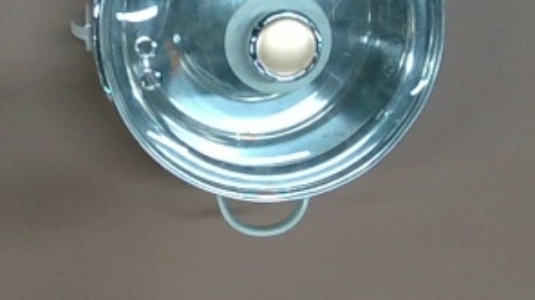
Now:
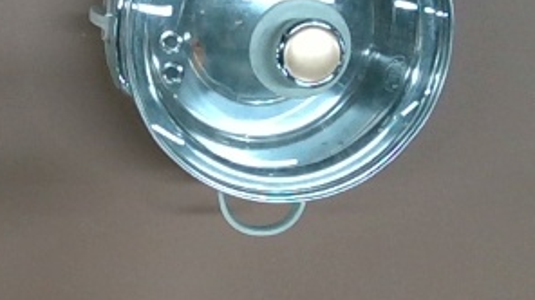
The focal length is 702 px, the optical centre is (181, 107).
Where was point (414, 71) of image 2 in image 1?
[409, 53]
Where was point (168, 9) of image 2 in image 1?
[150, 13]
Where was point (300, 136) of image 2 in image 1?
[302, 130]
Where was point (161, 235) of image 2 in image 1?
[177, 241]
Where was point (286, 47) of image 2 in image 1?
[258, 42]
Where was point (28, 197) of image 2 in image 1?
[39, 213]
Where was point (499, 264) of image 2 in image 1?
out of view
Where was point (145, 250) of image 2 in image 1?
[162, 257]
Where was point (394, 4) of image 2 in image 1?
out of view
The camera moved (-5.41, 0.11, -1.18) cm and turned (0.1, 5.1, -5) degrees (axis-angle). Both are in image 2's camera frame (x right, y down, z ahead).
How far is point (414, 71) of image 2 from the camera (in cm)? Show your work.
Same point in image 1: (409, 53)
Lens distortion: small
With the camera's turn undone = (409, 53) rotated by (-0.1, -5.1, 5) degrees = (345, 72)
Disparity in x = 345 − 414 = -69 px
Pixels from centre = 345 − 181 = 164 px
Depth = (focal length × move right − pixels from centre × move ahead) / disparity = (702 × (-5.41) − 164 × (-1.18)) / (-69) = (-3797.82 − (-193.52)) / (-69) = -3604.3 / (-69) = 52.2 cm
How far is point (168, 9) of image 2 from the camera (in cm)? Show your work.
Same point in image 1: (150, 13)
Lens distortion: small
With the camera's turn undone = (150, 13) rotated by (-0.1, -5.1, 5) degrees = (95, 8)
Disparity in x = 95 − 168 = -73 px
Pixels from centre = 95 − 181 = -86 px
Depth = (focal length × move right − pixels from centre × move ahead) / disparity = (702 × (-5.41) − (-86) × (-1.18)) / (-73) = (-3797.82 − 101.48) / (-73) = -3899.3 / (-73) = 53.4 cm
